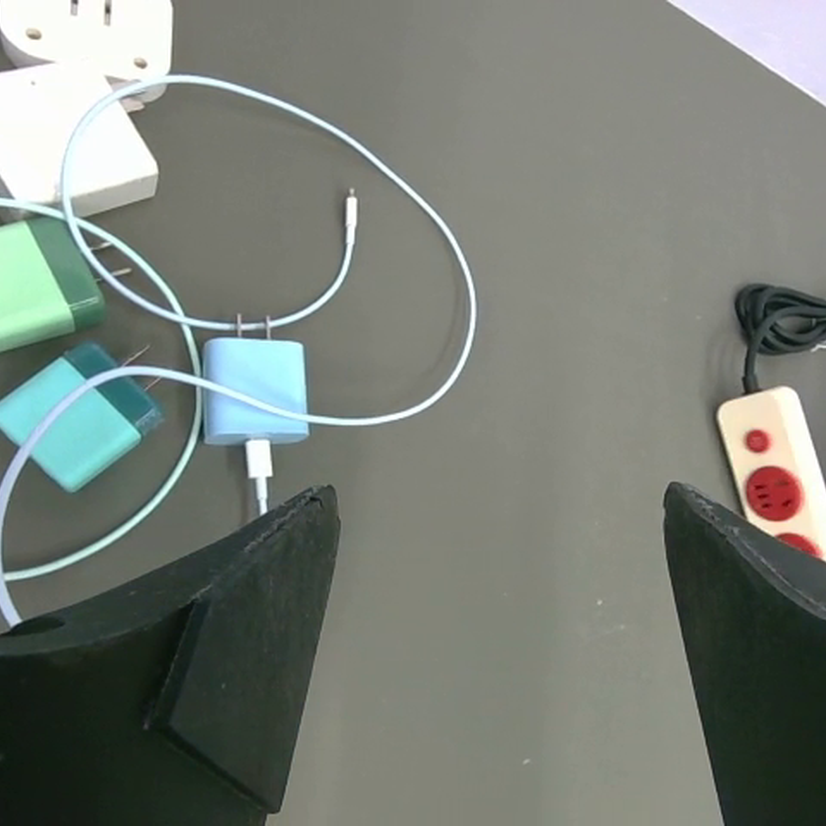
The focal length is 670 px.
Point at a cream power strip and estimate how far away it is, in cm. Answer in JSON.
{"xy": [763, 425], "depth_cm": 44.3}
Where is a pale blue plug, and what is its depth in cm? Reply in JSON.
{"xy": [262, 369], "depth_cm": 29.1}
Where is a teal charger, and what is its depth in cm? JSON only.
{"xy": [109, 420], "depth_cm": 25.5}
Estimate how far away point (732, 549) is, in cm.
10.4
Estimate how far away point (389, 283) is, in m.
0.358
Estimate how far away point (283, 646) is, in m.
0.114
